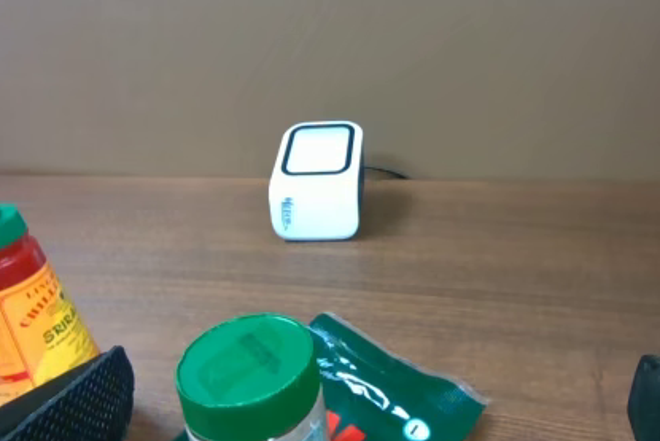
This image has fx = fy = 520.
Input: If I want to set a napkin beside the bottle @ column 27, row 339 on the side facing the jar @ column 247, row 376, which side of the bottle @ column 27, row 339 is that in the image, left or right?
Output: right
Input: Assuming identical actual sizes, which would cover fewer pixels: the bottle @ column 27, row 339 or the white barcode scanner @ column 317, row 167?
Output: the white barcode scanner
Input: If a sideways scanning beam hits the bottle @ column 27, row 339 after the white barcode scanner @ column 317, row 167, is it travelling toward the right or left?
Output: left
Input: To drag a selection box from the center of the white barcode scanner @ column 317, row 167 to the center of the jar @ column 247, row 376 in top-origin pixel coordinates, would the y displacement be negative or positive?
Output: positive
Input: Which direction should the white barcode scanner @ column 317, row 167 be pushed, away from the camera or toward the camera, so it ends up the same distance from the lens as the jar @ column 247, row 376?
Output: toward the camera
